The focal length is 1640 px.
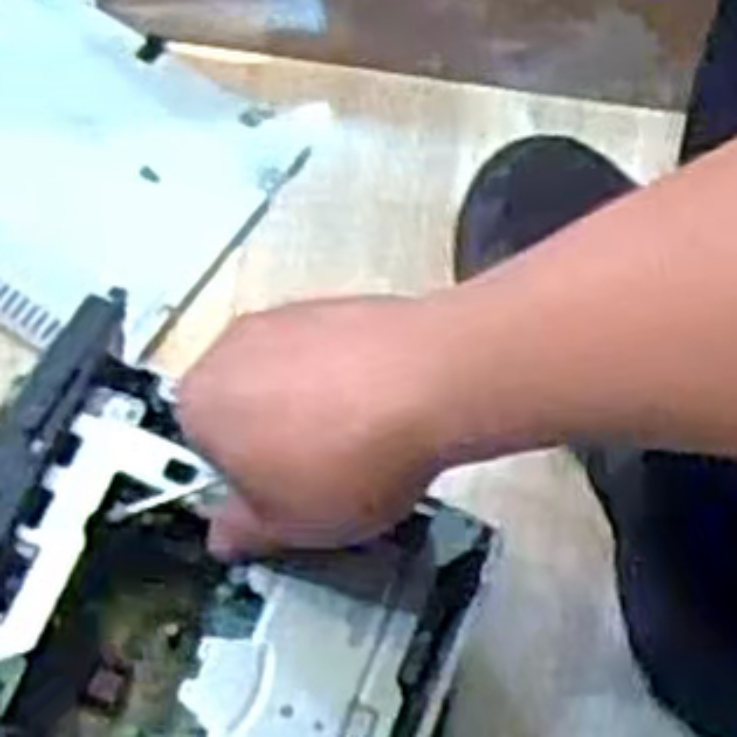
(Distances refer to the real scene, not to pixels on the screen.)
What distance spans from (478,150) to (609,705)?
0.242 m

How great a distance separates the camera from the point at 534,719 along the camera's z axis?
2.159 feet

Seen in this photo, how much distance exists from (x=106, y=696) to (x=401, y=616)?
0.439ft

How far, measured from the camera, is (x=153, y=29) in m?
0.760

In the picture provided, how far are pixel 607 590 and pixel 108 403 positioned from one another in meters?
0.221

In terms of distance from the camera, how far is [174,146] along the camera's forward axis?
737 mm

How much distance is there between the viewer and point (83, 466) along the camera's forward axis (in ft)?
1.837

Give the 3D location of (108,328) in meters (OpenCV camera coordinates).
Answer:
(-0.092, -0.014, 0.576)

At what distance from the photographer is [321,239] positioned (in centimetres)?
73.6

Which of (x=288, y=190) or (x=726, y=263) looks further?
(x=288, y=190)

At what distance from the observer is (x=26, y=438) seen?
1.799 ft

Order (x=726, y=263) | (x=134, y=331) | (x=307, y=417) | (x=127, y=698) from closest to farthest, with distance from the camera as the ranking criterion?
(x=726, y=263)
(x=307, y=417)
(x=127, y=698)
(x=134, y=331)

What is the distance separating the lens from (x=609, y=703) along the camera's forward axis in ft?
2.172

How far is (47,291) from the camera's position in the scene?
703 mm

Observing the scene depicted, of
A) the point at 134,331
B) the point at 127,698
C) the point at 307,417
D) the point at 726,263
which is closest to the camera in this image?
the point at 726,263

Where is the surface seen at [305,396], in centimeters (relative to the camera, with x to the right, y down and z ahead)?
(-1.8, 0.8, 46.6)

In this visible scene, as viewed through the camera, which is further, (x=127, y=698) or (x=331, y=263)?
(x=331, y=263)

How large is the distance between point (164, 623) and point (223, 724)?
101 mm

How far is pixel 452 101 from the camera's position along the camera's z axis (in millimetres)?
758

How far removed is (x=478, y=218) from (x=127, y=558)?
0.218 metres

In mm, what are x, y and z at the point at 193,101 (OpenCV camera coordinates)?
(-81, -123, 746)

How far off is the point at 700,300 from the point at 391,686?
22.1 cm
